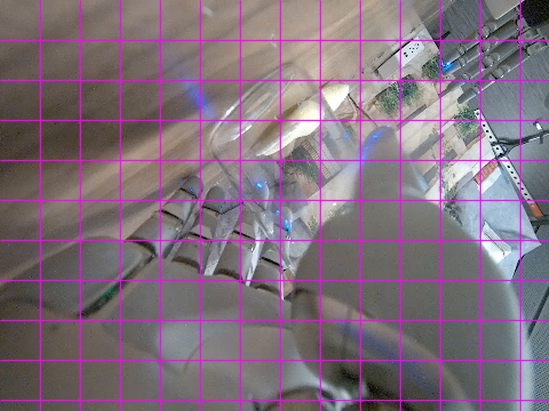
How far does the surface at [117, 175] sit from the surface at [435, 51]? 128.2cm
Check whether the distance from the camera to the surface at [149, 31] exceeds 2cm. Yes
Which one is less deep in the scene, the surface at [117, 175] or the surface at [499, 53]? The surface at [117, 175]
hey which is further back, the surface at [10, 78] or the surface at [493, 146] The surface at [493, 146]
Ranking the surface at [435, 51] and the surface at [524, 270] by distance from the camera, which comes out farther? The surface at [524, 270]
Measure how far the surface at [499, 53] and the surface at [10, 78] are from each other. 60.1cm
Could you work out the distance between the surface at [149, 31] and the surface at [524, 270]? 248.7cm
